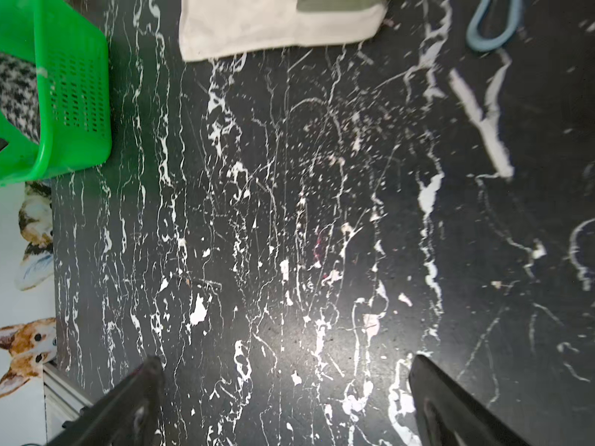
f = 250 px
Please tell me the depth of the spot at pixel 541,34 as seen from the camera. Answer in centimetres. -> Around 16.4 centimetres.
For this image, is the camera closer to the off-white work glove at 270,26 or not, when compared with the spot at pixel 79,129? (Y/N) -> Y.
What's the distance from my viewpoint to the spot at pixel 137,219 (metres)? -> Around 0.375 metres.
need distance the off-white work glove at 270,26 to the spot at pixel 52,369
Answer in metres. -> Around 0.808 metres.
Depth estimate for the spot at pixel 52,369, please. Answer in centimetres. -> Around 55.9 centimetres.
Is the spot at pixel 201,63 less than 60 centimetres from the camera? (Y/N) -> Y.
